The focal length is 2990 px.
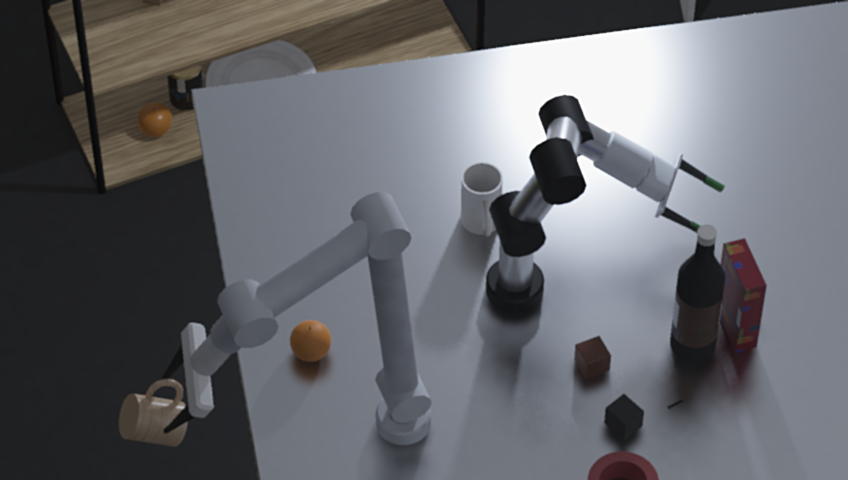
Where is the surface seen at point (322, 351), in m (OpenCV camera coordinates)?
(-0.165, 0.181, 4.844)

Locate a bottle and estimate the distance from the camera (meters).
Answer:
(698, 300), 4.745 meters

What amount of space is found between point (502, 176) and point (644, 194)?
9.54 inches

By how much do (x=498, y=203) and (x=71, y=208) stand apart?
160.0 cm

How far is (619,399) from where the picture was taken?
4.781m

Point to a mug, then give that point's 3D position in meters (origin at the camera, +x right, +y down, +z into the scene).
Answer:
(152, 416), at (-0.409, 0.266, 4.496)

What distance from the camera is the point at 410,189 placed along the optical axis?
5095 mm

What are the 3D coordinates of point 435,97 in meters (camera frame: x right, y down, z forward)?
(0.020, -0.249, 5.219)

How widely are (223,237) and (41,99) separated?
4.682ft

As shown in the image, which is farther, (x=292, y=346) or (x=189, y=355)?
(x=292, y=346)

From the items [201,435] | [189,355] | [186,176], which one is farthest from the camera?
[186,176]

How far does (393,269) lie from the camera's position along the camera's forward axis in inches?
174.01

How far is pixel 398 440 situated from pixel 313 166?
59.1 centimetres

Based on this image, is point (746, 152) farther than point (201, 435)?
No

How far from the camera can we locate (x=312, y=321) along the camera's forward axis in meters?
4.857

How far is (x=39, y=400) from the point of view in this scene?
231.48 inches

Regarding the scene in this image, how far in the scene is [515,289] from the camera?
4916mm

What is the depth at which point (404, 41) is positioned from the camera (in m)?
6.431

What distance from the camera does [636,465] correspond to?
185.20 inches
